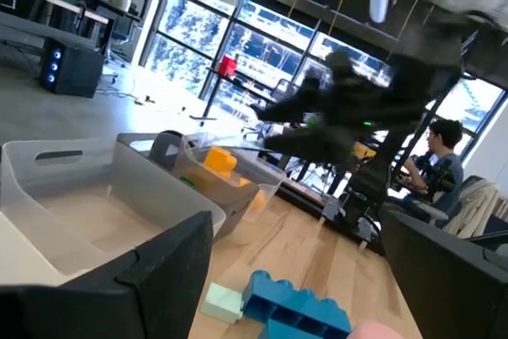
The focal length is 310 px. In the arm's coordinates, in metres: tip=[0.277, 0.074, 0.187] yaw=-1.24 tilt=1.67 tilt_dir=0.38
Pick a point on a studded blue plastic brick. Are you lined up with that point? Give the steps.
Studded blue plastic brick: at (282, 304)
Spot straight below the gripper: below the picture
Offset right in the picture ≈ 0.075 m
Offset up in the picture ≈ 0.192 m
Picture right, in the arm's axes = (cos(yaw), sin(yaw)) = (cos(-1.24), sin(-1.24)) = (0.325, -0.946)
Picture up, in the arm's axes = (-sin(yaw), cos(yaw)) = (0.946, 0.325)
Move = offset right · picture right + offset up · picture up = 0.075 · (0.325, -0.946) + 0.192 · (0.946, 0.325) = (0.206, -0.009) m
New position = tip + move = (0.277, 0.074) + (0.206, -0.009) = (0.483, 0.065) m
Length of the move = √(0.206² + (-0.009)²) = 0.206 m
Lined up (within 0.02 m)? 0.206 ≥ 0.02, so no
